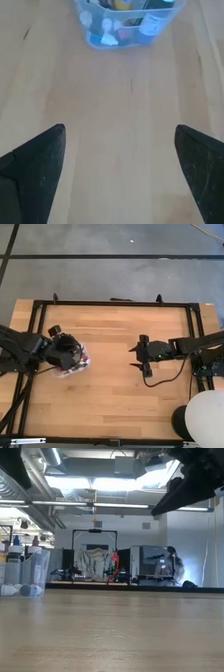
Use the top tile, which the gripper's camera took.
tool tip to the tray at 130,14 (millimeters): 217
